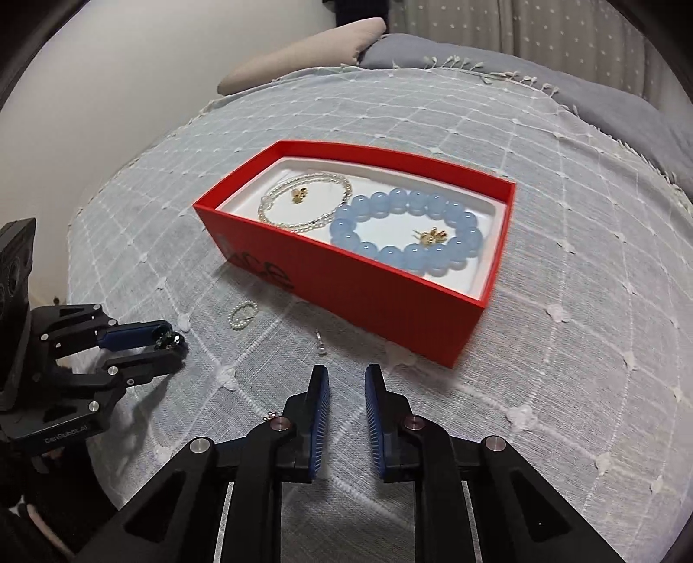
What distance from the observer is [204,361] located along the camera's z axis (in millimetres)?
151

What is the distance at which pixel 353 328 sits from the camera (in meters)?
0.147

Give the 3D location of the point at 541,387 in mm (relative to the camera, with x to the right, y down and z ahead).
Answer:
(100, 42, 107)

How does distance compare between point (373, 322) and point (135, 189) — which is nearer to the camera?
point (373, 322)

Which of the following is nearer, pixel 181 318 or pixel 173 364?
pixel 173 364

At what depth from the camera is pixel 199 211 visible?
5.78 inches

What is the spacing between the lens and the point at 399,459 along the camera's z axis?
2.70 inches

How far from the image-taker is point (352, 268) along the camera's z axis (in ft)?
0.342

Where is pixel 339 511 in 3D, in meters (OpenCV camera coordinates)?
(-0.004, 0.093, 0.095)

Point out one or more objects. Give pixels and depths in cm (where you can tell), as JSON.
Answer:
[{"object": "box", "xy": [390, 299], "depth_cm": 10.6}, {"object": "blue bead bracelet", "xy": [407, 236]}, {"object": "thin clear bead bracelet", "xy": [303, 208]}]

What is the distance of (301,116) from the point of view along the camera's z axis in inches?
14.38

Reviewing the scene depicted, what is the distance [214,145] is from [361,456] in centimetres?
51.6

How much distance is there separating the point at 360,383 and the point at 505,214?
11.6cm

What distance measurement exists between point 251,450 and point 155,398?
0.129 meters

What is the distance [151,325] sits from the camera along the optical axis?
0.498 ft

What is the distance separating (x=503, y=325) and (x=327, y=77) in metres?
0.768

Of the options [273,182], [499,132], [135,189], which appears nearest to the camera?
[273,182]

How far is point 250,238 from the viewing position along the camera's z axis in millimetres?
135
